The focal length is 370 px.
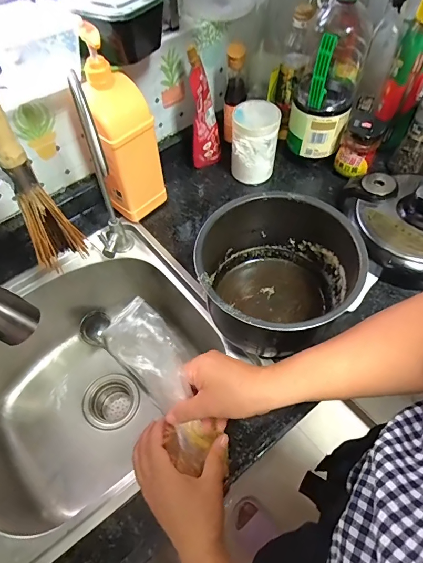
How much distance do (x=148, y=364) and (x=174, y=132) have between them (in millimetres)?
558

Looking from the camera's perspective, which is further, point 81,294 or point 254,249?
point 81,294

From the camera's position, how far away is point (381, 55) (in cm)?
75.5

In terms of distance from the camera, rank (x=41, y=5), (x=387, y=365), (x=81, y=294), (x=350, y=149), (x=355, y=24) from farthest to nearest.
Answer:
(x=81, y=294) → (x=350, y=149) → (x=355, y=24) → (x=41, y=5) → (x=387, y=365)

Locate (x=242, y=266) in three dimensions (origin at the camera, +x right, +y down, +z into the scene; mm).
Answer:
(51, -22, 625)

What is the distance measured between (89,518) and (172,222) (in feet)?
1.601

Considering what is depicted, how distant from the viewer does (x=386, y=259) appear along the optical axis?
1.970ft

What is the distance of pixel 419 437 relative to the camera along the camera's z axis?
0.986 ft

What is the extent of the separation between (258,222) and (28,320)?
1.154 ft

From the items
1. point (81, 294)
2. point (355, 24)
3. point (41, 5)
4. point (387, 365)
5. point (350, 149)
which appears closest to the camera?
point (387, 365)

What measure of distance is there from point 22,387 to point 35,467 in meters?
0.152

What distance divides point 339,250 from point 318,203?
7.2cm

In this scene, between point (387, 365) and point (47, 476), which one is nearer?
point (387, 365)

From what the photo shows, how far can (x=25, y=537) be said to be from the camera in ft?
1.414

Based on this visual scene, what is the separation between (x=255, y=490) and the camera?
111.4cm

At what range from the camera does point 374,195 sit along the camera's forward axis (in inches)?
25.34

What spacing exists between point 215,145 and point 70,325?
48.1cm

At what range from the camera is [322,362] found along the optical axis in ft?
1.101

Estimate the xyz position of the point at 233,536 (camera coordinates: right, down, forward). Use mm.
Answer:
(62, 746, 1017)

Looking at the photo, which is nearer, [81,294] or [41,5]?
[41,5]

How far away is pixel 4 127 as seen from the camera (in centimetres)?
36.1

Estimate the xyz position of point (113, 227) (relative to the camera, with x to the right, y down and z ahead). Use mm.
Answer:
(-168, -88, 644)

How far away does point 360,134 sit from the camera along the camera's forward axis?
2.238ft
